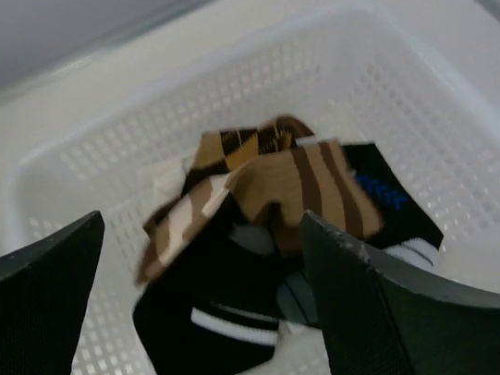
1. Is the white basket seen at (340, 67) neither right of the centre nor in the exact middle of the photo?
no
2. Seen from the wrist camera, if the brown-tan striped sock seen at (276, 186) were carried over to a box held by the gripper, which way would the brown-tan striped sock seen at (276, 186) move, right or left?
left
